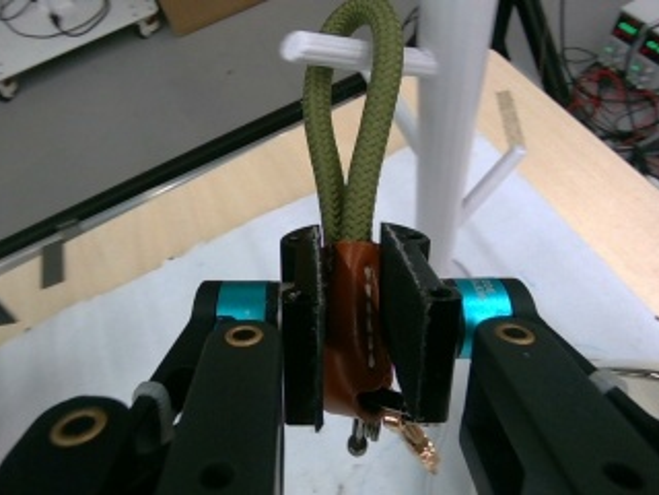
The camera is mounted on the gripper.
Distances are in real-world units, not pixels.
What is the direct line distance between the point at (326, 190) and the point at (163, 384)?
about 6.9 centimetres

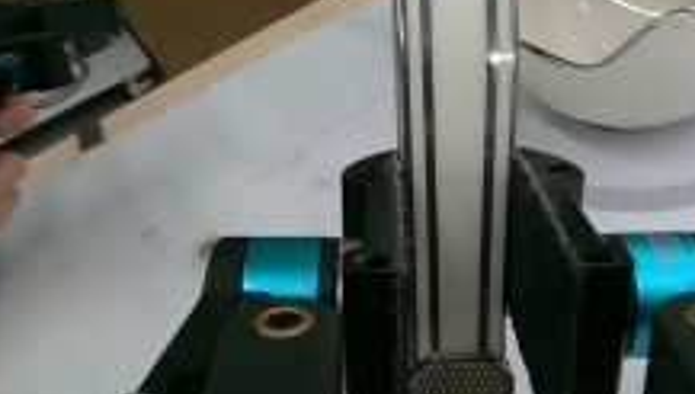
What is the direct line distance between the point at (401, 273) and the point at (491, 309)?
about 2.7 centimetres

